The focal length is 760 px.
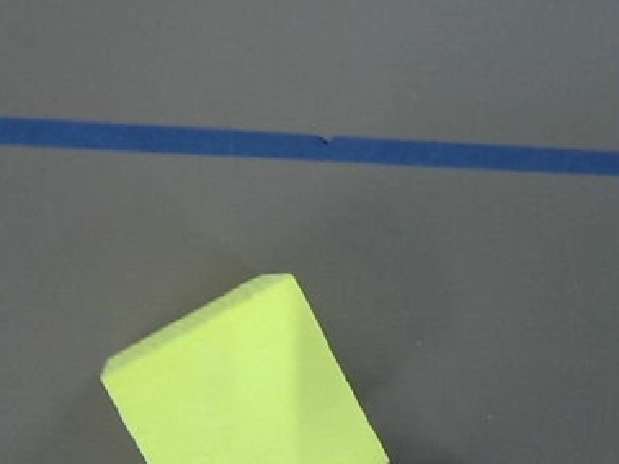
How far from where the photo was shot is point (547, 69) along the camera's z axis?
0.997ft

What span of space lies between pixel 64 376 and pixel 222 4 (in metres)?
0.14

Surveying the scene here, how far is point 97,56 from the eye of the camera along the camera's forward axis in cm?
26.8

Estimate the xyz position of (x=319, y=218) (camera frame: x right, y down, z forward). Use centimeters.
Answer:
(0.4, -0.5, 28.2)

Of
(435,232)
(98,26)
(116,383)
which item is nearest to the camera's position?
(116,383)

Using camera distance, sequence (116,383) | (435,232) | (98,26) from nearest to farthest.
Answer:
(116,383) → (98,26) → (435,232)

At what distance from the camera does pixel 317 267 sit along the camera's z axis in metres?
0.28

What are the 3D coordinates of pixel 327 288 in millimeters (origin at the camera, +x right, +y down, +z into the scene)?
(7, 21, 282)

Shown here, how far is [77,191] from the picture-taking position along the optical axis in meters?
0.27

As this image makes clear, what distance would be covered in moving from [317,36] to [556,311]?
0.463 feet

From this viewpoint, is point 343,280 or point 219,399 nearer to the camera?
point 219,399

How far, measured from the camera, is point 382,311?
28.5 centimetres

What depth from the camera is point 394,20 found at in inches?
11.48

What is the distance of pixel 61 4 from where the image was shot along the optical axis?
0.27 m

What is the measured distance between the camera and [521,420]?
29.4 centimetres

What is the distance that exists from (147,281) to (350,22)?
0.12 meters

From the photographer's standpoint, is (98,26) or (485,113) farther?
(485,113)

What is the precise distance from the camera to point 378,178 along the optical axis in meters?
0.29

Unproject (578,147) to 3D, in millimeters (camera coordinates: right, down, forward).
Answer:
(108, -34, 305)

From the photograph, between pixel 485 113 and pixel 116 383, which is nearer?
pixel 116 383

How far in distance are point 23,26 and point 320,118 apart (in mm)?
110

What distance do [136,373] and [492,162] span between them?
16.4cm

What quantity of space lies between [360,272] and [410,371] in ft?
0.14
